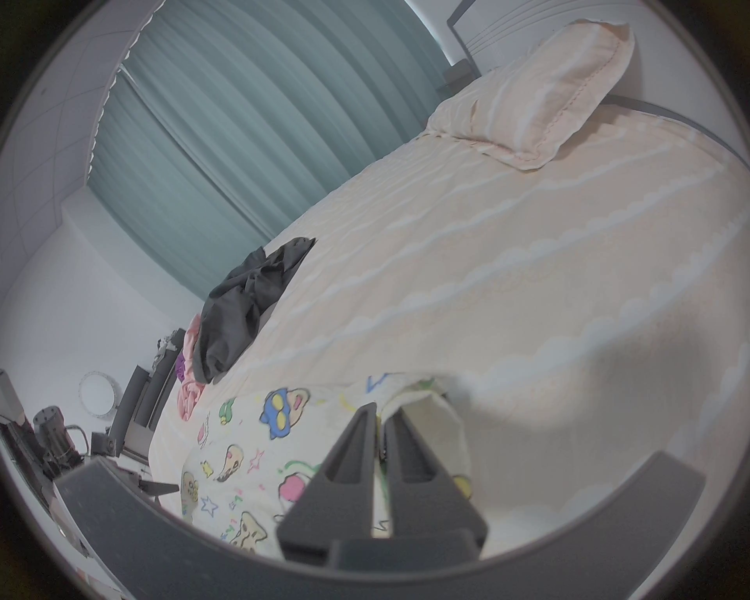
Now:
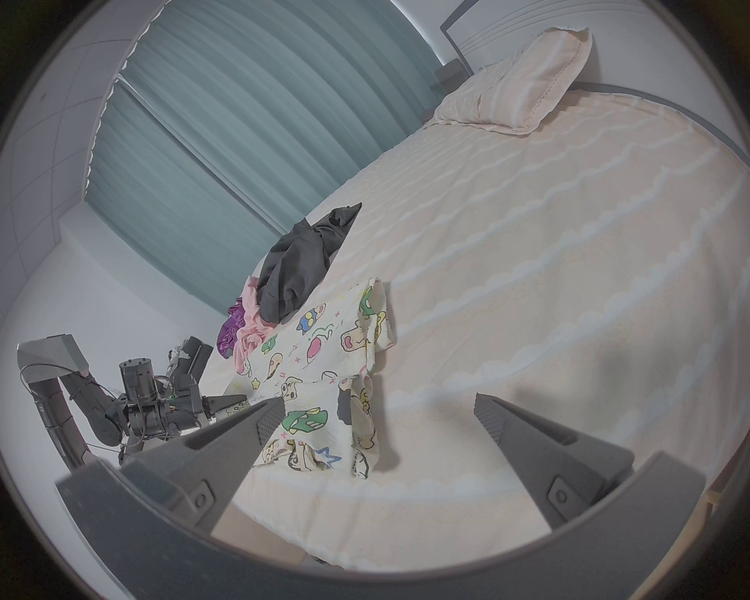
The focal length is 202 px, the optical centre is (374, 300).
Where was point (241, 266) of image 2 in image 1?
[228, 268]
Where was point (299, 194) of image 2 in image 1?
[287, 197]
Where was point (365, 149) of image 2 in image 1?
[358, 154]
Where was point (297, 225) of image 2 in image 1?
[251, 255]
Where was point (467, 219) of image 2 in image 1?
[376, 356]
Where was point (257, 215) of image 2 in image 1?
[243, 218]
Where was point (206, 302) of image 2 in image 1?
[194, 298]
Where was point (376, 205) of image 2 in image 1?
[323, 249]
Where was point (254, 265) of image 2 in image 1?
hidden
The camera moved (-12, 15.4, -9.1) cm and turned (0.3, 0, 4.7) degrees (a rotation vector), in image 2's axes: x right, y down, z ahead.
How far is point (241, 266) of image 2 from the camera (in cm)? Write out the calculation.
In image 1: (228, 268)
Lens distortion: too large to triangulate
Depth ≈ 184.7 cm
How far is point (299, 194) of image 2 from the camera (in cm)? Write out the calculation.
In image 1: (287, 197)
Lens distortion: too large to triangulate
Depth ≈ 143.5 cm
